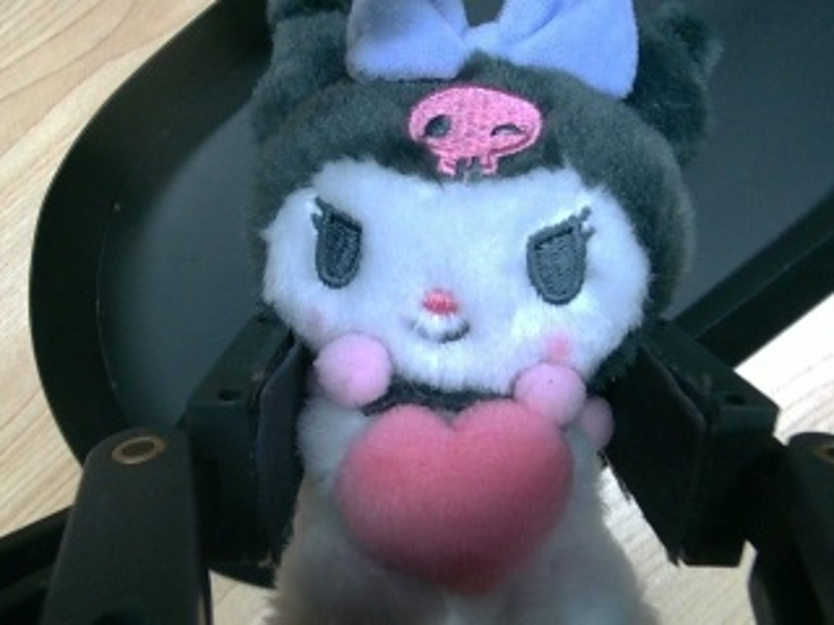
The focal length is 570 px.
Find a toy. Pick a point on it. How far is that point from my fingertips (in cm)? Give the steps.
Where the fingertips would meet: at (449, 350), depth ≈ 11.4 cm
Toy: at (473, 214), depth ≈ 6.6 cm
Forward = object depth - fingertip depth = 6.6 - 11.4 = -4.8 cm
Right of the fingertips ≈ -0.1 cm
Down from the fingertips ≈ -1.9 cm
Straight-line distance = √(forward² + right² + down²) = √((-4.8)² + (-0.1)² + (-1.9)²) = 5.2 cm
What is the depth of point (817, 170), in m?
0.168
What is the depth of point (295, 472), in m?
0.082
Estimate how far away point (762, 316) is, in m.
0.154
